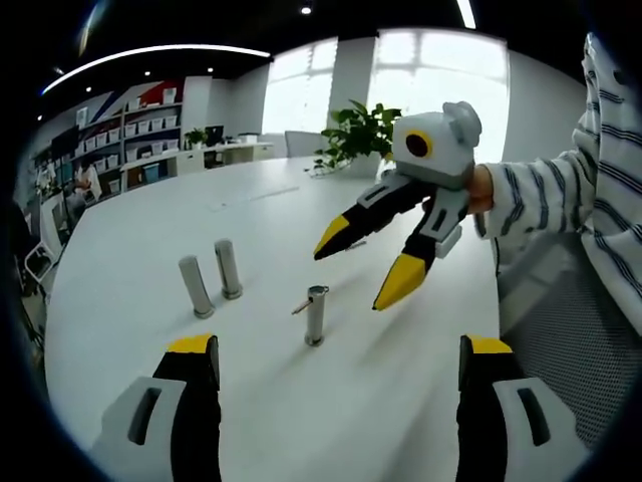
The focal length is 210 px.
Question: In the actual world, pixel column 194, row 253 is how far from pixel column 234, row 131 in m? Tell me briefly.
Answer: Approximately 5.206m.

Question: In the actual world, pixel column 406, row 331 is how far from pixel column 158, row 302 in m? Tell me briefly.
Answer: Approximately 0.285m.

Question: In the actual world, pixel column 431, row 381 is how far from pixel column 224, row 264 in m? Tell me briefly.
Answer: Approximately 0.229m.

